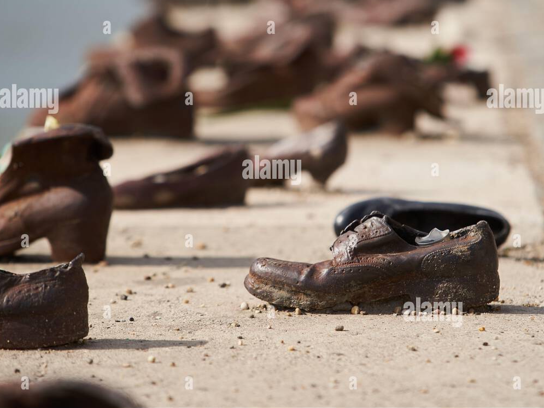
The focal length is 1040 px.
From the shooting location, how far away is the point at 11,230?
4.41 metres

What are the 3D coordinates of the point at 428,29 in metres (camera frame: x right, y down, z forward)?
(1.94, -2.15, 12.87)

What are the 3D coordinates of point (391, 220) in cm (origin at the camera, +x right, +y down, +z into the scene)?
(41, 6, 361)

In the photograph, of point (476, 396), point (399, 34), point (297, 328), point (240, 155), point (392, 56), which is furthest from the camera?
point (399, 34)

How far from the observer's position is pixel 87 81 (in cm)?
769

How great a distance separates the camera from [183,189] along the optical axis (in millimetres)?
5585

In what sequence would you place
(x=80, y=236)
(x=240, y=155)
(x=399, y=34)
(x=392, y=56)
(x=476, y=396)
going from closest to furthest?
(x=476, y=396) → (x=80, y=236) → (x=240, y=155) → (x=392, y=56) → (x=399, y=34)

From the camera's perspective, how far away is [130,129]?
7640 mm

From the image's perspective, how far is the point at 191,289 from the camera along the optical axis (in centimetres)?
408

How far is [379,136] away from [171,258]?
3.31 meters

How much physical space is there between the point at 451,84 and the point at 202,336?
5.63m

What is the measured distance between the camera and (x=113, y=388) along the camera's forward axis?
2.95 meters

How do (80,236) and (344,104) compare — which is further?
(344,104)

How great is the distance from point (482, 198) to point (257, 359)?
9.21 ft

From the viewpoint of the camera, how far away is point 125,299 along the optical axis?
3954 millimetres

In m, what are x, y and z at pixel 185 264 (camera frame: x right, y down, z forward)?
(-0.37, 0.26, 4.52)

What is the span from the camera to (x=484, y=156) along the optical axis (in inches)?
271

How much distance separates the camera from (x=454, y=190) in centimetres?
594

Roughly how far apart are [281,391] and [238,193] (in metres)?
2.86

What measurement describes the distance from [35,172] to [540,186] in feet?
9.76

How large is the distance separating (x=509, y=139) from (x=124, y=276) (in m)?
3.90

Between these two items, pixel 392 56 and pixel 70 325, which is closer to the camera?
pixel 70 325

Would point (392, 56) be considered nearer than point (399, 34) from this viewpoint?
Yes
